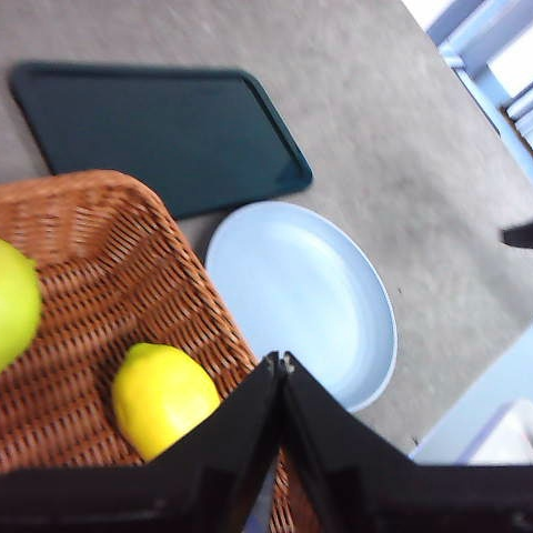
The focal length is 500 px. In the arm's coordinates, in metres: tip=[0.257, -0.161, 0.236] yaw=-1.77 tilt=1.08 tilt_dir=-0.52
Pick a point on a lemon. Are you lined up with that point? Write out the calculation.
Lemon: at (164, 396)
Spot straight below the gripper: (78, 517)
Offset right in the picture ≈ 0.021 m
Offset up in the picture ≈ 0.053 m
Picture right, in the arm's axes = (cos(yaw), sin(yaw)) = (cos(-1.77), sin(-1.77)) = (-0.198, -0.980)
Picture up, in the arm's axes = (-sin(yaw), cos(yaw)) = (0.980, -0.198)
Move = offset right × picture right + offset up × picture up = 0.021 × (-0.198, -0.980) + 0.053 × (0.980, -0.198) = (0.048, -0.031) m
Target = tip + move = (0.257, -0.161) + (0.048, -0.031) = (0.305, -0.192) m
Distance to move = √(0.048² + (-0.031)²) = 0.057 m
Lined up (within 0.02 m)? 0.057 ≥ 0.02, so no
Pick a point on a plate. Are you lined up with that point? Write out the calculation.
Plate: at (301, 301)
Spot straight below the gripper: (78, 517)
Offset right in the picture ≈ 0.157 m
Offset up in the picture ≈ 0.195 m
Picture right, in the arm's axes = (cos(yaw), sin(yaw)) = (cos(-1.77), sin(-1.77)) = (-0.198, -0.980)
Picture up, in the arm's axes = (-sin(yaw), cos(yaw)) = (0.980, -0.198)
Move = offset right × picture right + offset up × picture up = 0.157 × (-0.198, -0.980) + 0.195 × (0.980, -0.198) = (0.160, -0.192) m
Target = tip + move = (0.257, -0.161) + (0.160, -0.192) = (0.417, -0.353) m
Distance to move = √(0.160² + (-0.192)²) = 0.250 m
Lined up (within 0.02 m)? 0.250 ≥ 0.02, so no
